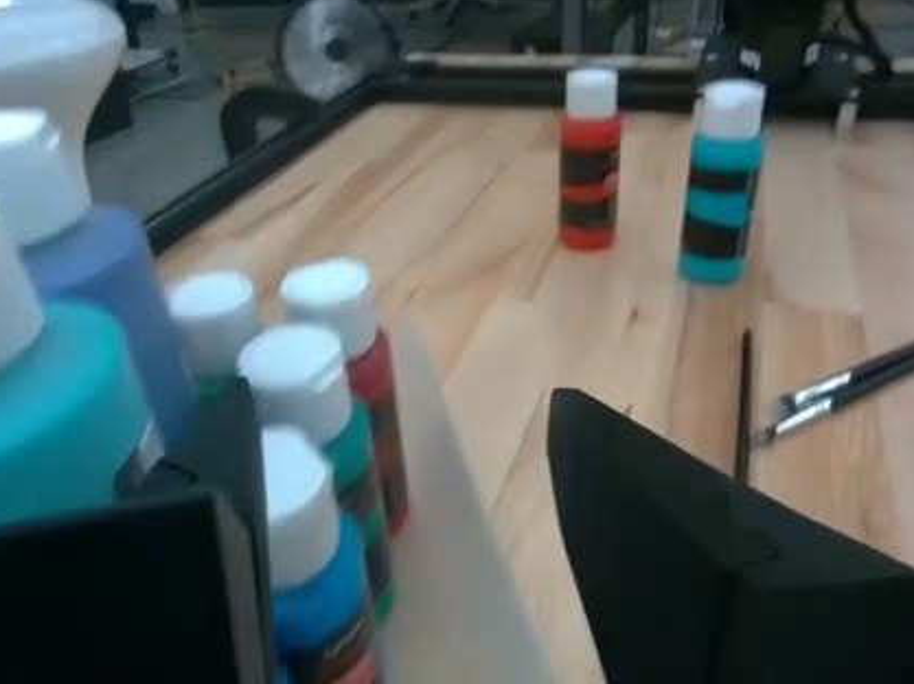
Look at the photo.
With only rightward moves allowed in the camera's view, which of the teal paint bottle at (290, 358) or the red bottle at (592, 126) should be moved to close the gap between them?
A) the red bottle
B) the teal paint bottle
B
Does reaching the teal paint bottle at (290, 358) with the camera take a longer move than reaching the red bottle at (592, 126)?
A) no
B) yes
A
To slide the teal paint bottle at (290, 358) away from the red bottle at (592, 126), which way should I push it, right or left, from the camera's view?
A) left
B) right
A
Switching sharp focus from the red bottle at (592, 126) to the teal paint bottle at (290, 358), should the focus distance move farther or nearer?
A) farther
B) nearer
B
